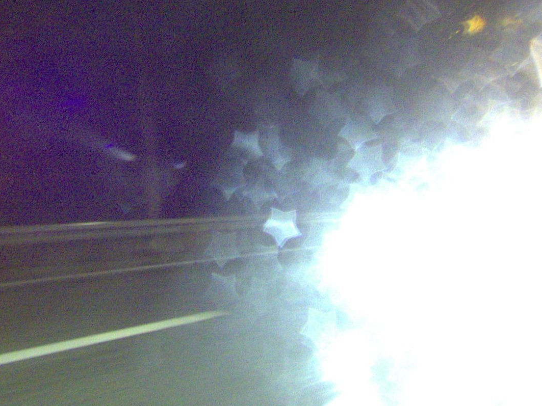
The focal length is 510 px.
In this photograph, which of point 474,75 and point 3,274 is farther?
point 474,75

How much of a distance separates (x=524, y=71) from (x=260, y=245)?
74.8 ft

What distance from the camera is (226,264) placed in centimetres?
970

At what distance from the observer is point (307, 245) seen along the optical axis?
12.5 m

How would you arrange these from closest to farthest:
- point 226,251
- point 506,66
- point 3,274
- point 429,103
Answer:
1. point 3,274
2. point 226,251
3. point 506,66
4. point 429,103

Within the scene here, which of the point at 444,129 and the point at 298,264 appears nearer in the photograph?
the point at 298,264

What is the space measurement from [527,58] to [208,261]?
1078 inches

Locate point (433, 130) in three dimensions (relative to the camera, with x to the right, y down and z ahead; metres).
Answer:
(16.21, -7.04, 52.50)

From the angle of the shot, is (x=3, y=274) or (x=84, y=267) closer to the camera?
(x=3, y=274)

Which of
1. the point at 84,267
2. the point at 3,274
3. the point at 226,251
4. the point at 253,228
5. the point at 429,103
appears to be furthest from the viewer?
the point at 429,103

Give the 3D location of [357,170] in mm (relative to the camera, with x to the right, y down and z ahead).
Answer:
(3880, -1404, 23439)

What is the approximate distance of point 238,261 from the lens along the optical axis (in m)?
10.2

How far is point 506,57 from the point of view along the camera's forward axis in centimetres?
3127

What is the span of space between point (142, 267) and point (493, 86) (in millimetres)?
28590

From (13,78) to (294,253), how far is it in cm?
1693

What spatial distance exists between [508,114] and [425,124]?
26849mm

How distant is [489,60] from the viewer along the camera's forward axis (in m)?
32.3

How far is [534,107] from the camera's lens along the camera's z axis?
2944 cm

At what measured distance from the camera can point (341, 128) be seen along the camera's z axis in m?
41.3

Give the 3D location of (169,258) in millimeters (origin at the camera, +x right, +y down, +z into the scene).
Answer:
(-1996, 1033, 9730)

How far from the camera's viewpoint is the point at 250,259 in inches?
423

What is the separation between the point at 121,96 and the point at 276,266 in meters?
20.1

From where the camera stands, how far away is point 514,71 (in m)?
31.4
